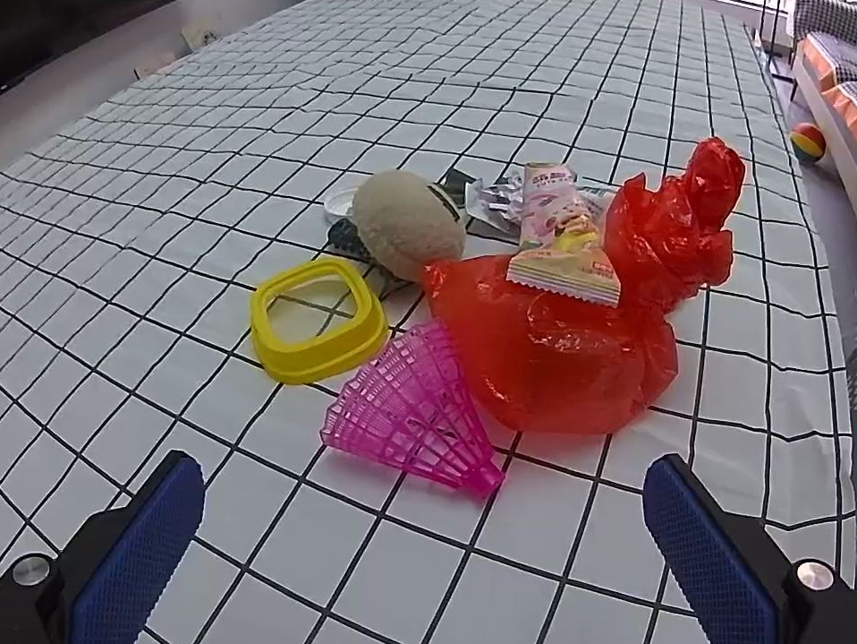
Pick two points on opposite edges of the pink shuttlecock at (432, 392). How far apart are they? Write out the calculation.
True size ≈ 5.5 cm
Edge pixels: (406, 471), (450, 341)
Size in pixels = √((450 − 406)² + (471 − 341)²) = 137 px
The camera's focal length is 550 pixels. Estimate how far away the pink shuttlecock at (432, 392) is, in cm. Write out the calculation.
Depth = focal length × true size ÷ size in pixels = 550 × 5.5 ÷ 137 = 22.1 cm
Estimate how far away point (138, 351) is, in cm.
29.2
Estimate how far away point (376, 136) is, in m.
0.459
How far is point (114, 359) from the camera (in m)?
0.287
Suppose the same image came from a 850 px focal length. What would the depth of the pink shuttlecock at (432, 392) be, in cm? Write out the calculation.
Depth = focal length × true size ÷ size in pixels = 850 × 5.5 ÷ 137 = 34.1 cm
